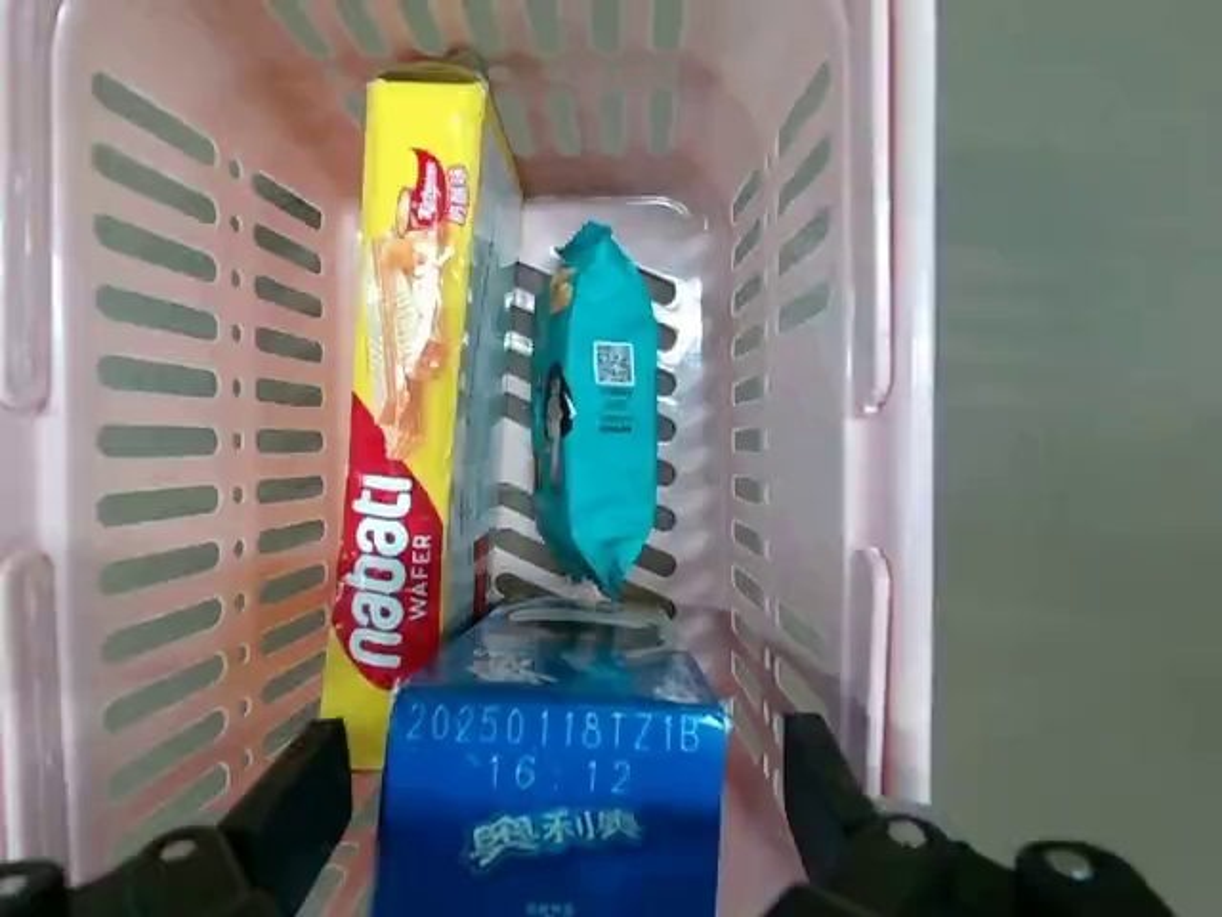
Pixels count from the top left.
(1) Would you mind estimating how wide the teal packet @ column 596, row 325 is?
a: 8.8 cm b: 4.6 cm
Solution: b
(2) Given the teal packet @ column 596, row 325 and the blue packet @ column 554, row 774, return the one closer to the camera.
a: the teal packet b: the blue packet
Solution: b
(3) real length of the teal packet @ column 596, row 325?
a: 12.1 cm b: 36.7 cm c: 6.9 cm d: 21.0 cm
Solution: a
